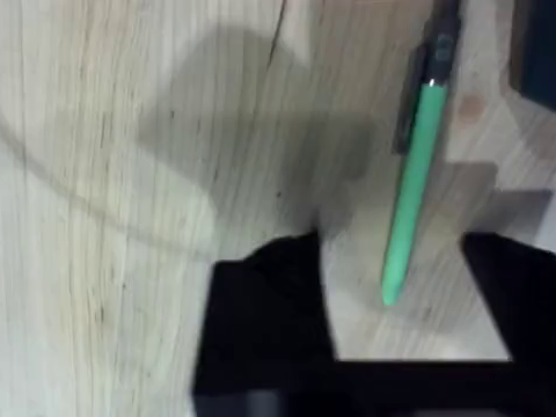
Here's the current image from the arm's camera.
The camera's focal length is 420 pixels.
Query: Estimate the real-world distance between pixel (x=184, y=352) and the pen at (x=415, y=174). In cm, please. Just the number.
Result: 16
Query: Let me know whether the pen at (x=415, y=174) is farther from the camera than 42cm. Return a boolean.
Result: false
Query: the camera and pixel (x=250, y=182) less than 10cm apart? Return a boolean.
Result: false
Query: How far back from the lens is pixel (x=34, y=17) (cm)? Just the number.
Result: 16
